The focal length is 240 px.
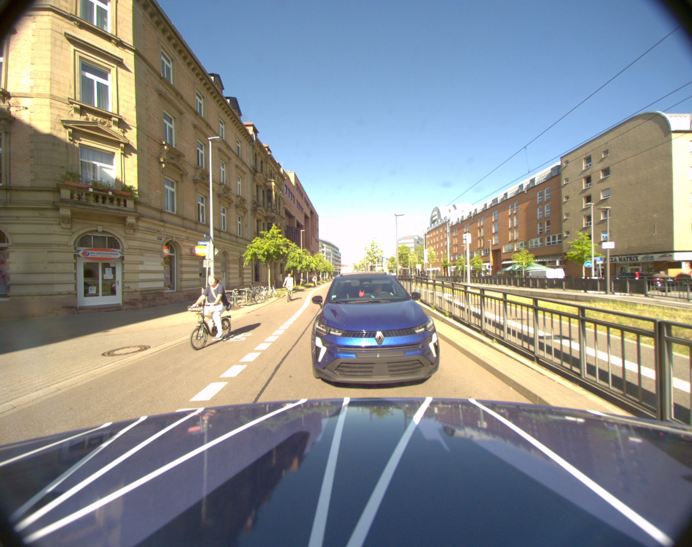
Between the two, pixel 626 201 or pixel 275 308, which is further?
pixel 626 201

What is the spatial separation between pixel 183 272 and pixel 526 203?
56.5 meters

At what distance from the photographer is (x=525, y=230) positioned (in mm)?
47424

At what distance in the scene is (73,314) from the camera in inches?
404

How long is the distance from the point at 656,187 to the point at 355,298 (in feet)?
133

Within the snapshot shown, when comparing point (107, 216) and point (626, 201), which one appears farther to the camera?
point (626, 201)

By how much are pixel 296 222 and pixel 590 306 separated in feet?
140

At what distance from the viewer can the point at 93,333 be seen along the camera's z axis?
7877 millimetres

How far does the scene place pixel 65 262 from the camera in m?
10.2

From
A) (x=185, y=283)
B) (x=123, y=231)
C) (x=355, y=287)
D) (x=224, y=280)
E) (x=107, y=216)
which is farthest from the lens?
(x=224, y=280)

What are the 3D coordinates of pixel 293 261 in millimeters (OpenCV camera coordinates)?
(-6814, -1819, 30595)

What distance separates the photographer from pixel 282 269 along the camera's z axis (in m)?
36.5

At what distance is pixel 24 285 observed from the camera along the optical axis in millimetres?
9790

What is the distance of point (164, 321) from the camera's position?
9.65 metres

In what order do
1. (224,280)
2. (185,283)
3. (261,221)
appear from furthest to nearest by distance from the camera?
(261,221)
(224,280)
(185,283)

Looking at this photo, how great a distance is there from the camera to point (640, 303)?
10103 mm

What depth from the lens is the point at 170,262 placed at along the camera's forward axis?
50.6 ft

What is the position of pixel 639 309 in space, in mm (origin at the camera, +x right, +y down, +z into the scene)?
(11353, 1280, 9447)

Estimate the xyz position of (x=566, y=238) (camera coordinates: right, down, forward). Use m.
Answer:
(33.91, -5.91, 37.64)

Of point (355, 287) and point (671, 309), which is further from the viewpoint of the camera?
point (671, 309)

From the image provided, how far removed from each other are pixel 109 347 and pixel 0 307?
8332mm

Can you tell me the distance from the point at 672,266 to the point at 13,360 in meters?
48.2

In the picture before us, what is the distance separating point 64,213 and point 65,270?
2383 millimetres
